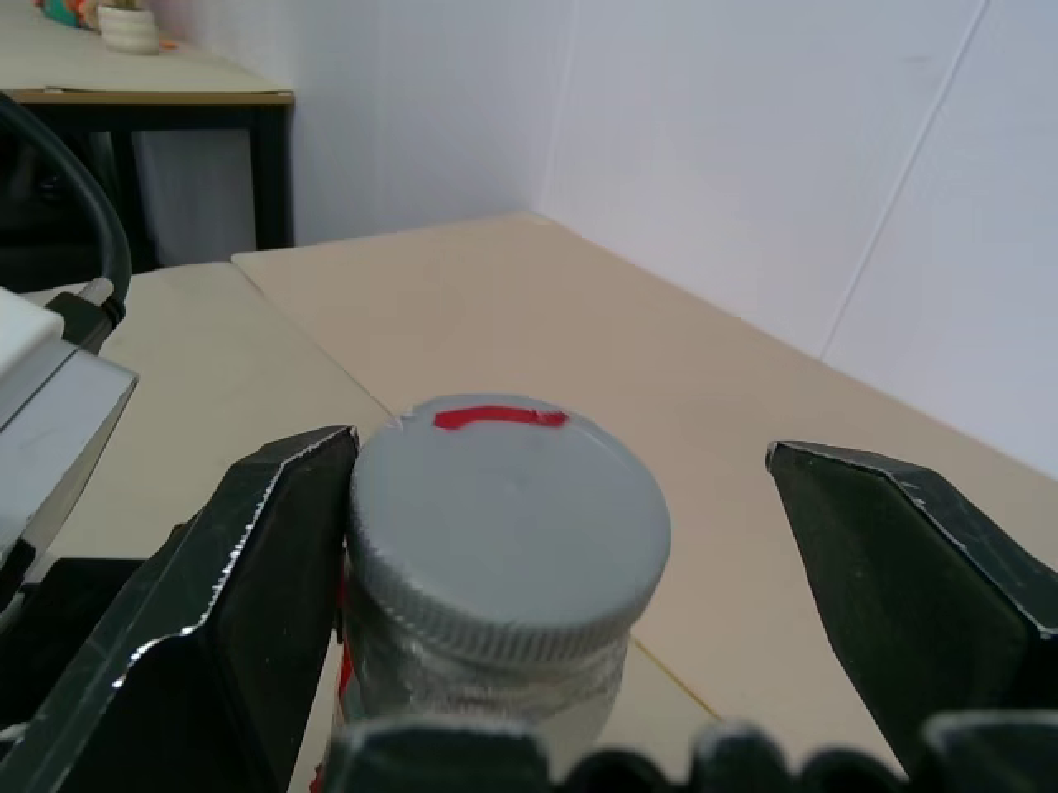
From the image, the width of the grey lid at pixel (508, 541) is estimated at 4.0 cm.
